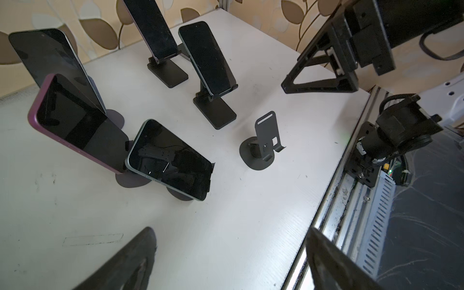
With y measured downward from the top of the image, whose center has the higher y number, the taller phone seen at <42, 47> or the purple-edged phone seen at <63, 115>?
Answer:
the purple-edged phone
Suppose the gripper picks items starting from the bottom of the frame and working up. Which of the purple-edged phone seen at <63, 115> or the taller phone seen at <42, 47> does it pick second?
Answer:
the taller phone
